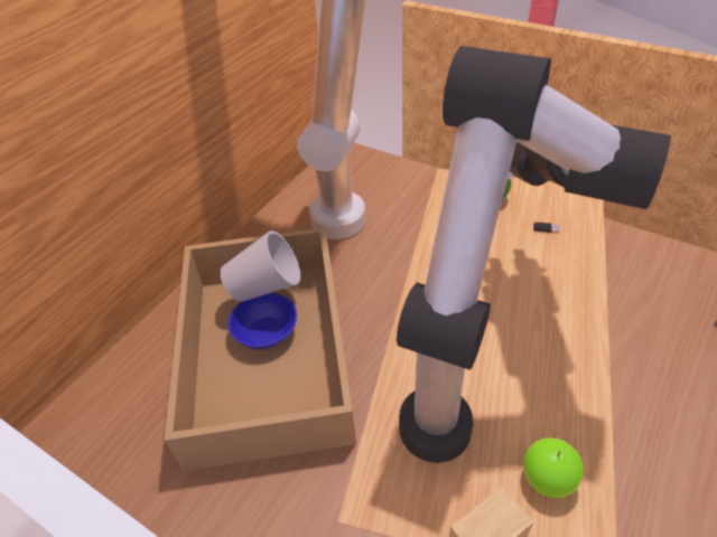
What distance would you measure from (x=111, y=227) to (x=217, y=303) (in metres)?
0.177

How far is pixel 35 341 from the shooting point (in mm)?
709

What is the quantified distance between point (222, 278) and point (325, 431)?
250 millimetres

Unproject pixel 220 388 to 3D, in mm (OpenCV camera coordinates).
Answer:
(-176, 153, 720)

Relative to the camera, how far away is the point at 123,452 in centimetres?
67.0

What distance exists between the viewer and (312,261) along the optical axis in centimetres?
84.8

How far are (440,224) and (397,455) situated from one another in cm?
30.1

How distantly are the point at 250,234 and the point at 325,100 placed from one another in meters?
0.280

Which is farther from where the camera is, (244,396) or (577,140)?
(244,396)

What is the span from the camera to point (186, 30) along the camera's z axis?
742 mm

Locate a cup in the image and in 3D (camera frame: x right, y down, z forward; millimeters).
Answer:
(260, 269), at (-125, 1, 720)

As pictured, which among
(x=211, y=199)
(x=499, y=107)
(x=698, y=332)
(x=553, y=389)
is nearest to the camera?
(x=499, y=107)

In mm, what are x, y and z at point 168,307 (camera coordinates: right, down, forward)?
(-277, 56, 826)

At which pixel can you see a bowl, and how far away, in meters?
[262, 321], 0.788 meters

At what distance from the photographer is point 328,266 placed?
0.760 meters

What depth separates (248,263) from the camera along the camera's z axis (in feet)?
2.389

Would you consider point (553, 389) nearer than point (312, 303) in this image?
Yes

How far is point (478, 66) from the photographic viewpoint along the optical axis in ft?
1.413

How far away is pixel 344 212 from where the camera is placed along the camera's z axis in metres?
0.890
